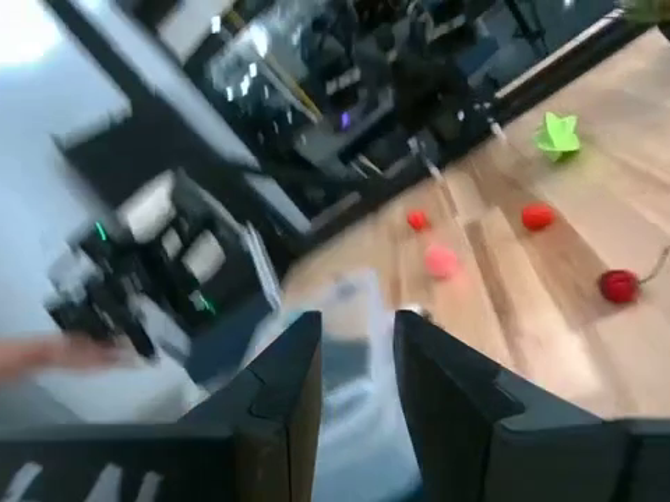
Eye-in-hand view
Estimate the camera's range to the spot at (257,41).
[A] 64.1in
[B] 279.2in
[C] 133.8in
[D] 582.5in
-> C
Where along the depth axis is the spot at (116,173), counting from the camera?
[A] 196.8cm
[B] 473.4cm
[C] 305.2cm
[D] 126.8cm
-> C
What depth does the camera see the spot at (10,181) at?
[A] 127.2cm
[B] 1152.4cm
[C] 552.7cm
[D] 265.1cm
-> D
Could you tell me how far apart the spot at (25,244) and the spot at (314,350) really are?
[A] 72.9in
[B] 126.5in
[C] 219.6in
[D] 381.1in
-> B
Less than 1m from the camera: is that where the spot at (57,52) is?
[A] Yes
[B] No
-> B
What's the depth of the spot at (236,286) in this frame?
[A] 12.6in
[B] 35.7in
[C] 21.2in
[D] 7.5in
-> B
